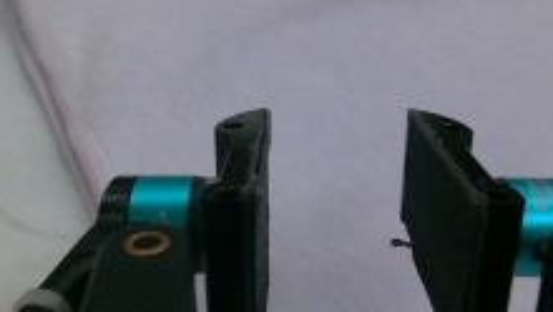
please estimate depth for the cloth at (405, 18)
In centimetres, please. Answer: About 24.2 cm.
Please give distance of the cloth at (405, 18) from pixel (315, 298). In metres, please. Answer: About 0.144 m.
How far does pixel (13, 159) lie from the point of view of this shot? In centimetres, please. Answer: About 15.5 cm.
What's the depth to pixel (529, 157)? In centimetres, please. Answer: About 20.3 cm.
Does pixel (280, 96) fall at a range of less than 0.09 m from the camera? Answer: No.
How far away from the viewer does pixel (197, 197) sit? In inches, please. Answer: About 3.1 in.
